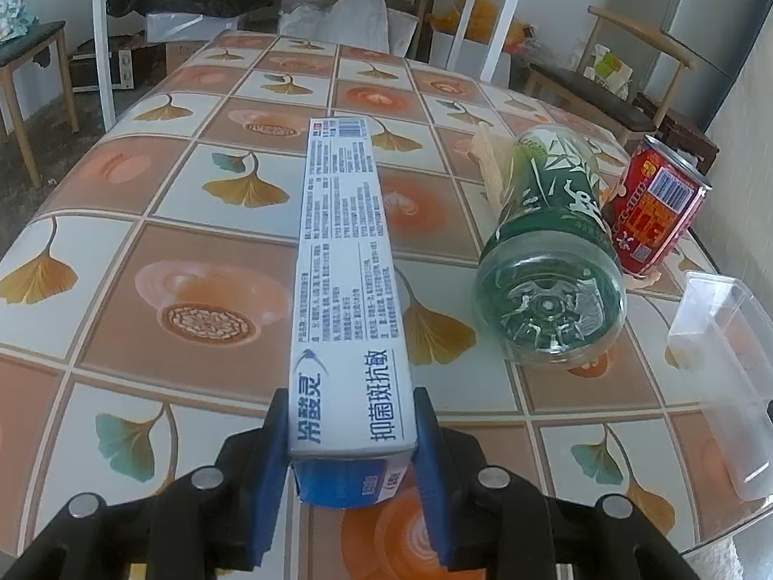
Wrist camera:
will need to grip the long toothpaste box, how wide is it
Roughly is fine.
34 mm

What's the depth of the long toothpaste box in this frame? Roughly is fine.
114 mm

